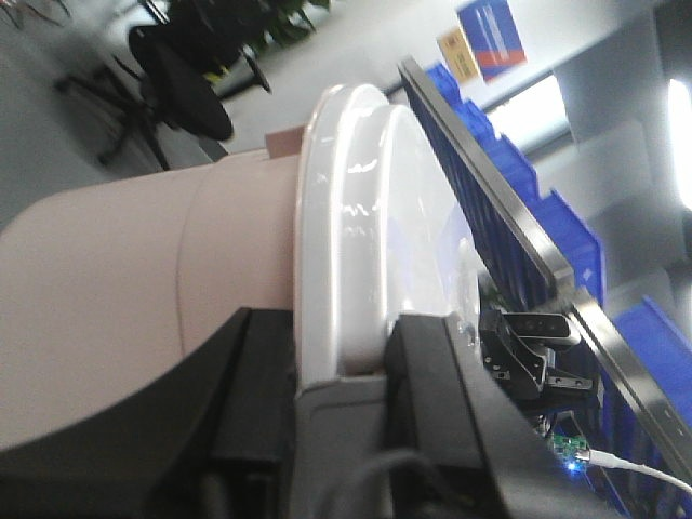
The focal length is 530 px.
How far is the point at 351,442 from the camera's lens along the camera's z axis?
0.08 meters

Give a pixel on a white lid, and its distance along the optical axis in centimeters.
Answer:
(368, 194), 12.0 centimeters

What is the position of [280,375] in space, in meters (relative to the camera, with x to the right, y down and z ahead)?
(-0.009, 0.024, 0.090)

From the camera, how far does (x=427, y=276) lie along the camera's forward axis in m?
0.14

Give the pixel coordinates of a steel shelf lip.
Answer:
[487, 183]

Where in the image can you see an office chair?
[174, 75]

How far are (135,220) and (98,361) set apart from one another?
42 millimetres

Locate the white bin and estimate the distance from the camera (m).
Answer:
[131, 258], 0.154 m

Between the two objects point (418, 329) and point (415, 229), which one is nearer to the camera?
point (418, 329)

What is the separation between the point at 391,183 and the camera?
128 millimetres

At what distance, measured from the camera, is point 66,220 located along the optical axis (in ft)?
0.58

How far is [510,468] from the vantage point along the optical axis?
2.71 inches

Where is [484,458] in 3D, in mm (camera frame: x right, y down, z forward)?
(20, 30, 71)

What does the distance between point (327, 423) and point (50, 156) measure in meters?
2.07

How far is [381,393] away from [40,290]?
0.12 meters

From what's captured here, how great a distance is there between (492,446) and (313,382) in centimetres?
3.4

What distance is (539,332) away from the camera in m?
0.45

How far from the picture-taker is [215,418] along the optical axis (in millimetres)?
79

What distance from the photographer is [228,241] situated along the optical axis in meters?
0.14

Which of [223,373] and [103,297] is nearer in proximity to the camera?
[223,373]

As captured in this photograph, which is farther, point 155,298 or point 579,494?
point 155,298
